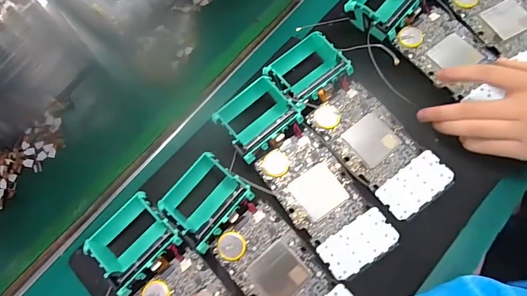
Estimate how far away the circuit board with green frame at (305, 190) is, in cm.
33.2
